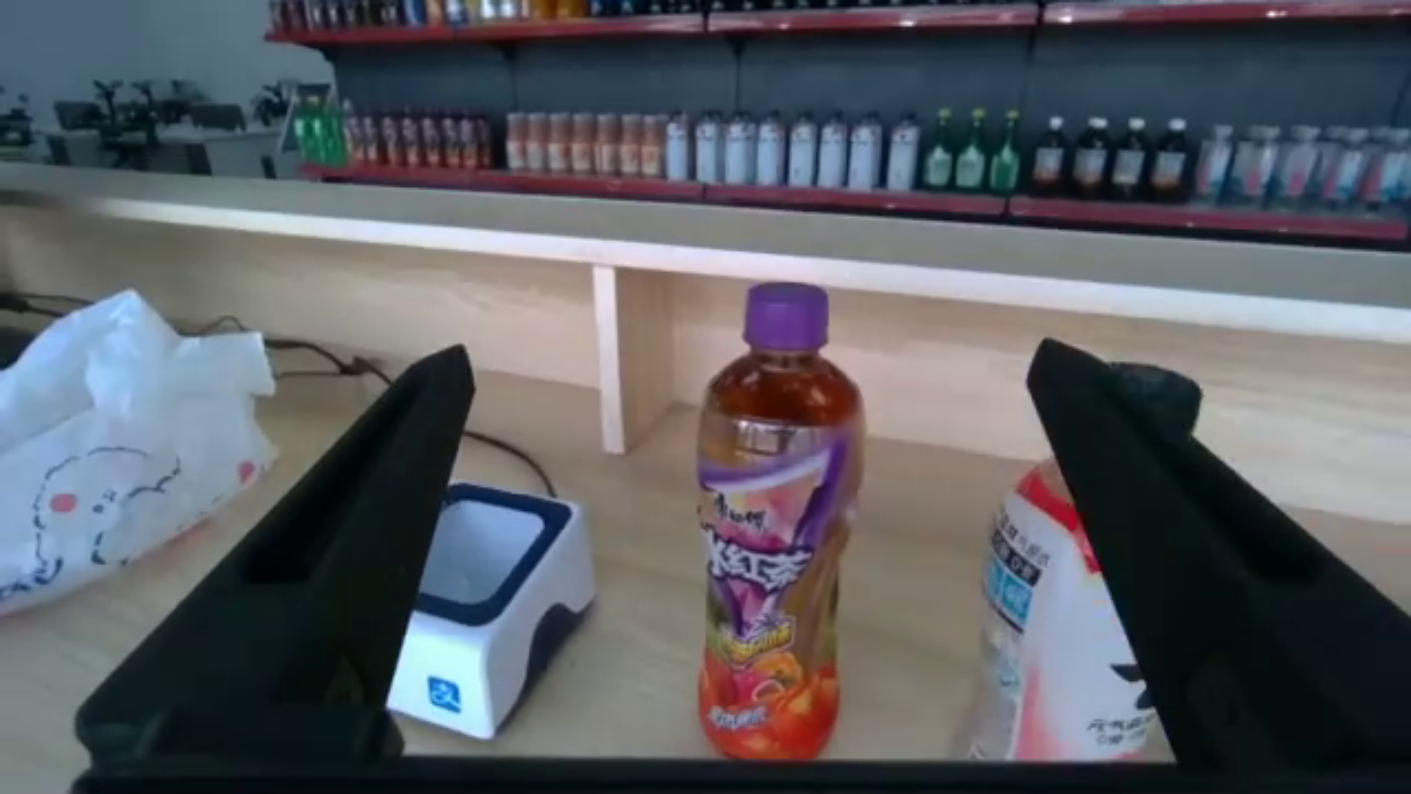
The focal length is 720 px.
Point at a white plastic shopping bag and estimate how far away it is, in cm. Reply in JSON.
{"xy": [111, 451], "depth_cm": 44.6}
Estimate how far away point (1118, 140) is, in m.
1.684
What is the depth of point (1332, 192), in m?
1.557
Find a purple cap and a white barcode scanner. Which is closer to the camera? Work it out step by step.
Purple cap: at (785, 318), depth ≈ 23.4 cm
White barcode scanner: at (488, 607), depth ≈ 34.2 cm
Comparison: 23.4 < 34.2
Answer: purple cap
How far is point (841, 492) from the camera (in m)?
0.249
